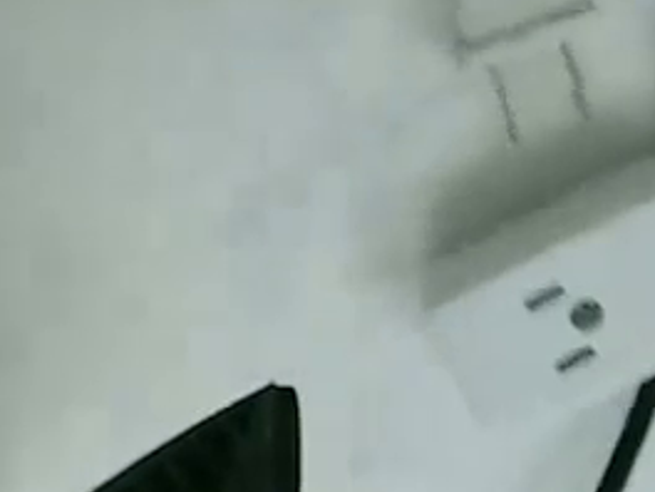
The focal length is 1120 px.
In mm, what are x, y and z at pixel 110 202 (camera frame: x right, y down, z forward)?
(-38, -8, 198)

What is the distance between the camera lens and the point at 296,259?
0.663ft

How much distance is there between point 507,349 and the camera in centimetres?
20.2

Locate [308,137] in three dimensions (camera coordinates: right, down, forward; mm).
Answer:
(-3, -19, 194)

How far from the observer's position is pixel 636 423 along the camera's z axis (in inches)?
8.44

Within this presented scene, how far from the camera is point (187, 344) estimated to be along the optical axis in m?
0.208

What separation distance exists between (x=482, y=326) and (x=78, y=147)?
0.078 meters

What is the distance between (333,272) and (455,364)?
28 mm

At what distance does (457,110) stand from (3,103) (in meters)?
0.077

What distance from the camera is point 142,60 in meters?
0.190

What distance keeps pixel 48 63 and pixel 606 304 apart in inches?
4.14

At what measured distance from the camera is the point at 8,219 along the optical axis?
0.200 metres

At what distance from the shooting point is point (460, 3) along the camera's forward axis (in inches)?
7.33

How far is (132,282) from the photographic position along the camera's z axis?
0.668 feet

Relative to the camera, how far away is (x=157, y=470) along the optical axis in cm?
11.6

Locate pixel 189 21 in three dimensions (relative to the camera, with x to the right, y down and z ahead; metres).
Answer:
(-0.023, -0.037, 0.187)

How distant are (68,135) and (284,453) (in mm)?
88

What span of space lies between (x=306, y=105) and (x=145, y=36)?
29 millimetres
